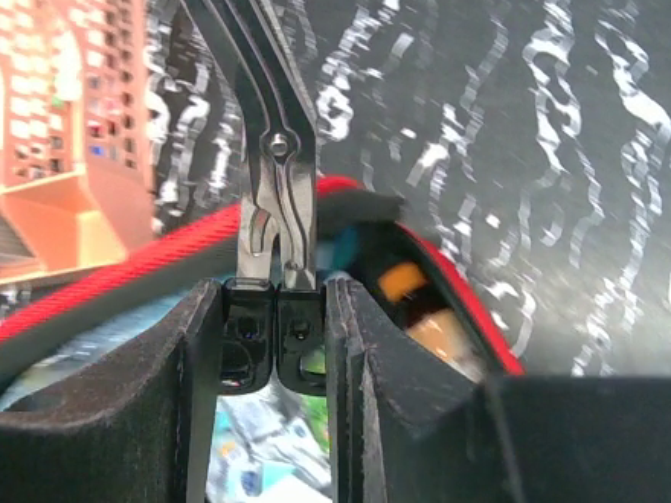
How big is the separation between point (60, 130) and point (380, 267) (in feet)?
1.09

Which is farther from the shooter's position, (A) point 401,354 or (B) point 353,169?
(B) point 353,169

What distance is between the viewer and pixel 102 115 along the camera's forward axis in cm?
47.7

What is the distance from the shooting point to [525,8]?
43.1 cm

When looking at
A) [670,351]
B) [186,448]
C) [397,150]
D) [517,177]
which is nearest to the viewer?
[186,448]

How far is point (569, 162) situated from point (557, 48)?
0.274 ft

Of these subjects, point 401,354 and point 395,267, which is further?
point 395,267

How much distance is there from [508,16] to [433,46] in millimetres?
57

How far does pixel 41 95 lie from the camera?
509mm

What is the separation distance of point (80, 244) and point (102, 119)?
0.400 feet

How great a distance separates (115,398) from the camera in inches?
2.91

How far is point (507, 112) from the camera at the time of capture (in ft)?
1.40

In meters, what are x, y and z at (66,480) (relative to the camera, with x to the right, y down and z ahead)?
(-0.022, 0.019, 0.050)

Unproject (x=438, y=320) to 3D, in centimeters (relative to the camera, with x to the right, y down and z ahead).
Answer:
(6.3, 4.3, 37.8)

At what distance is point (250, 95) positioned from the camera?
110 mm

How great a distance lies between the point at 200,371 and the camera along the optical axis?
0.346ft

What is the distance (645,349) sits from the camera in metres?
0.38

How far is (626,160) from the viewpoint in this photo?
398 mm

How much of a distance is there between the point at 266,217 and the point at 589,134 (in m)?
0.34

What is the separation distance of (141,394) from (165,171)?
46.2 cm

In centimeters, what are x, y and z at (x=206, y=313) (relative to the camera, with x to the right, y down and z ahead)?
(-2.5, 1.2, 11.5)

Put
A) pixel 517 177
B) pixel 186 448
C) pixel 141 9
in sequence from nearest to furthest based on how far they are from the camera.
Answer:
pixel 186 448, pixel 517 177, pixel 141 9

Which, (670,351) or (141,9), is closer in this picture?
(670,351)
